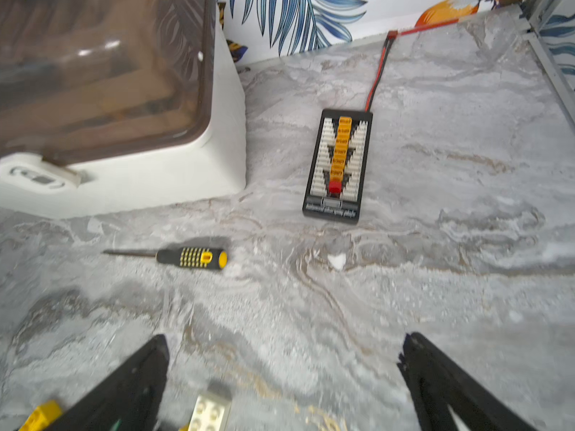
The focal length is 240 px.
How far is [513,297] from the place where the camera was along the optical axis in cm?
24.5

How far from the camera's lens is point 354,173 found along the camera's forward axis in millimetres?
300

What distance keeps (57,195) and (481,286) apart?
0.491 metres

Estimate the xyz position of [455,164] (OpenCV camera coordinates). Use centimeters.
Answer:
(21.0, -6.0, 29.8)

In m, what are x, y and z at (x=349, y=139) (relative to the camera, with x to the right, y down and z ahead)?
(0.082, -0.094, 0.316)

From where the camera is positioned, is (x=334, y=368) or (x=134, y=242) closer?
(x=334, y=368)

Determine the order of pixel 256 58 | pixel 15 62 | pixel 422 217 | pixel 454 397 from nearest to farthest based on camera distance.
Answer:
pixel 454 397 < pixel 15 62 < pixel 422 217 < pixel 256 58

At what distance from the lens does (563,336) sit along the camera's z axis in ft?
0.752

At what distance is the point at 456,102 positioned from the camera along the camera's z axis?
324 millimetres

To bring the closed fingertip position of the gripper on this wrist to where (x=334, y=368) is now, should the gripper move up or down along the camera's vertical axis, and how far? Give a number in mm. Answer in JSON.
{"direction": "down", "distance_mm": 100}

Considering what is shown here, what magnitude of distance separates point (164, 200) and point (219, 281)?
12.6 centimetres

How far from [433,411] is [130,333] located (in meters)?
0.337

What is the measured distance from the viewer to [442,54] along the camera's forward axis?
1.156 feet

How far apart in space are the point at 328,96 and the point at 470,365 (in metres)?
0.350

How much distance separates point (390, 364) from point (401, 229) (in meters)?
0.135

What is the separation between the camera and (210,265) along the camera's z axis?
286 mm

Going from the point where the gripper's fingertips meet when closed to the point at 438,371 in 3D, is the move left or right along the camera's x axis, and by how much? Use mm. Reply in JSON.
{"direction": "right", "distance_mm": 46}

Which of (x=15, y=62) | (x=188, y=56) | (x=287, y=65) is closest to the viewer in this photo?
(x=15, y=62)

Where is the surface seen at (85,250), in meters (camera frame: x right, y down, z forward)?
(-0.291, 0.047, 0.351)

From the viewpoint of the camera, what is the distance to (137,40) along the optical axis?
15.8 cm

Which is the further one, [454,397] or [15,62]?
[15,62]

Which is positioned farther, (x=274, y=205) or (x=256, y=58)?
(x=256, y=58)

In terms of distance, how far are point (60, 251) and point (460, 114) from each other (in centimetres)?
59.3

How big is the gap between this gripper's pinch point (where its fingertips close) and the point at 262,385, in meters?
0.206

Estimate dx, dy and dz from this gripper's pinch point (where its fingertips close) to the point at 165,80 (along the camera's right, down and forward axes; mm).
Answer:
(-93, -143, 83)

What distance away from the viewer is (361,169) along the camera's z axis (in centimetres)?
30.0

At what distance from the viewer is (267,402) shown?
25.6cm
